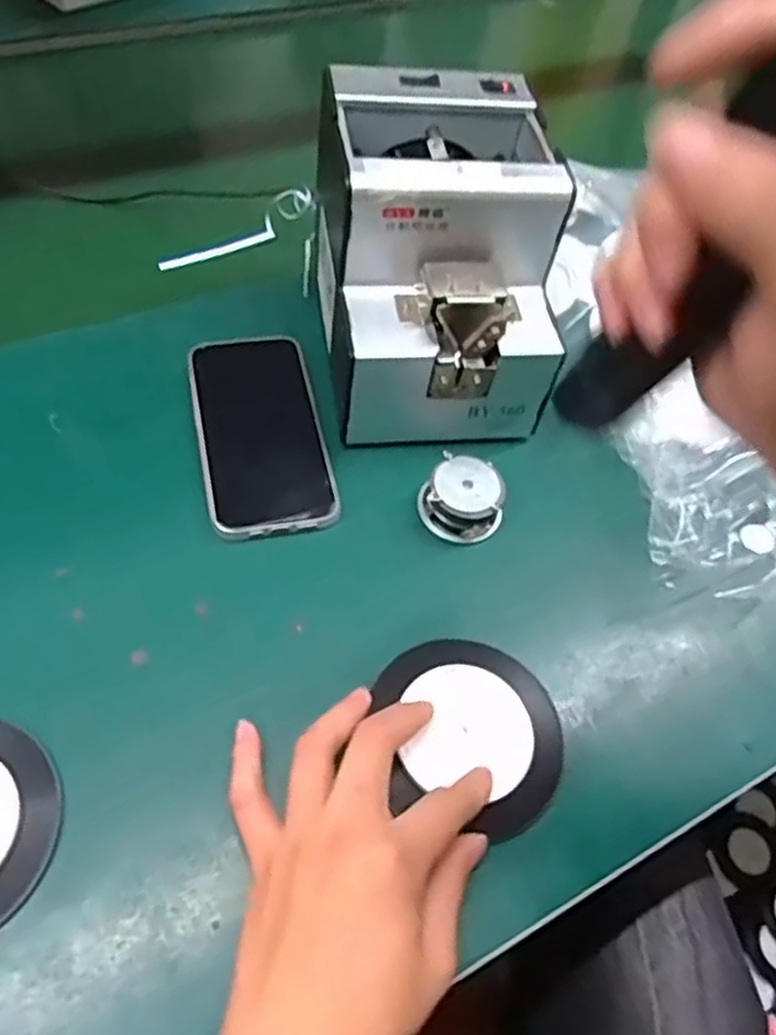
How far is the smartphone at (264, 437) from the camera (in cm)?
46.8
